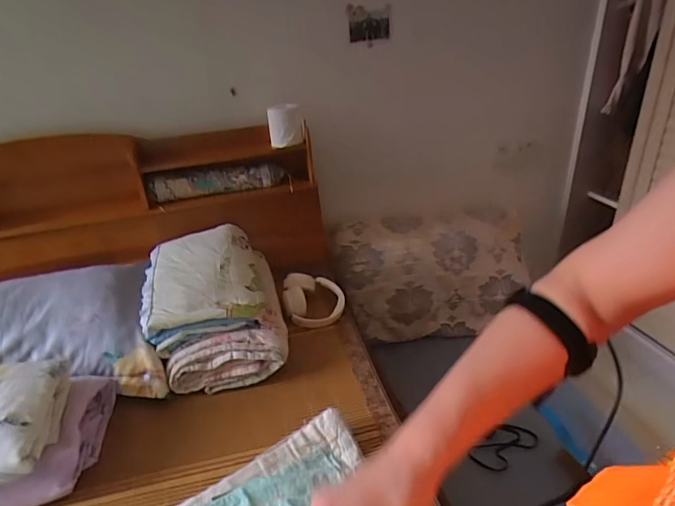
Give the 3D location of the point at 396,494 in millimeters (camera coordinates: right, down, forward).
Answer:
(40, 165, 314)

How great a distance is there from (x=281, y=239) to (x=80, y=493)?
88.1 cm

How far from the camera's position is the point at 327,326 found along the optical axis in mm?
1185

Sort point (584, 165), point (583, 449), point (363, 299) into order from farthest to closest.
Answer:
point (584, 165) → point (363, 299) → point (583, 449)

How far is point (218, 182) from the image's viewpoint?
4.245ft

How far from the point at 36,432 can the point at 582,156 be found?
1.863m

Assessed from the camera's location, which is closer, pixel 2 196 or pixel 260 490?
pixel 260 490

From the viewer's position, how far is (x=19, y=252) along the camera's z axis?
4.037 ft

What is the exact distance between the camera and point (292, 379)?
40.79 inches

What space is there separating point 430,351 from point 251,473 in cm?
92.1

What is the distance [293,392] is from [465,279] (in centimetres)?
80.1

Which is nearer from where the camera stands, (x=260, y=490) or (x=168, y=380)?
(x=260, y=490)

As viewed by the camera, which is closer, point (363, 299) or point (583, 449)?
point (583, 449)

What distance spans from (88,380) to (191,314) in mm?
238

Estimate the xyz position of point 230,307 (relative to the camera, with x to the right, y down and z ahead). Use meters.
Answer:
(-0.240, 0.123, 1.022)

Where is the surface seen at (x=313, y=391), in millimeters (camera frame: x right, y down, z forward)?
(-55, 317, 1046)

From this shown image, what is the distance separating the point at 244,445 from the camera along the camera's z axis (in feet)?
3.243

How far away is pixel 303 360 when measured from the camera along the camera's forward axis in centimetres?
107.2

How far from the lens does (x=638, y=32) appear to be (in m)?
1.522

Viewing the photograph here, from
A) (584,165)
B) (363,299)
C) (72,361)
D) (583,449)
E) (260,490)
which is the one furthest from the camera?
(584,165)

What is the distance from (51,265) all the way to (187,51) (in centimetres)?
72.1

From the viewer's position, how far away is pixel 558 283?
0.383 metres

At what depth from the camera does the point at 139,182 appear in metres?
1.241
